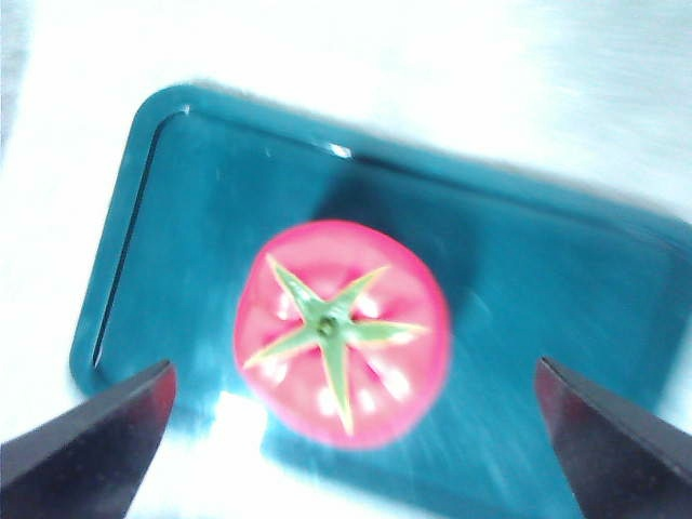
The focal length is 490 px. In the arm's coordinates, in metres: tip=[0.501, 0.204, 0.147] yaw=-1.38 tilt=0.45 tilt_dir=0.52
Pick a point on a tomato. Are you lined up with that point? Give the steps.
Tomato: at (342, 334)
Spot straight below the gripper: (372, 356)
Offset right in the picture ≈ -0.010 m
Offset up in the picture ≈ 0.007 m
Picture right, in the arm's axes = (cos(yaw), sin(yaw)) = (cos(-1.38), sin(-1.38)) = (0.190, -0.982)
Picture up, in the arm's axes = (-sin(yaw), cos(yaw)) = (0.982, 0.190)
Move = offset right × picture right + offset up × picture up = -0.010 × (0.190, -0.982) + 0.007 × (0.982, 0.190) = (0.005, 0.011) m
New position = tip + move = (0.501, 0.204) + (0.005, 0.011) = (0.506, 0.215) m
Distance to move = √(0.005² + 0.011²) = 0.012 m
Lined up (within 0.02 m)? 0.012 < 0.02, so yes
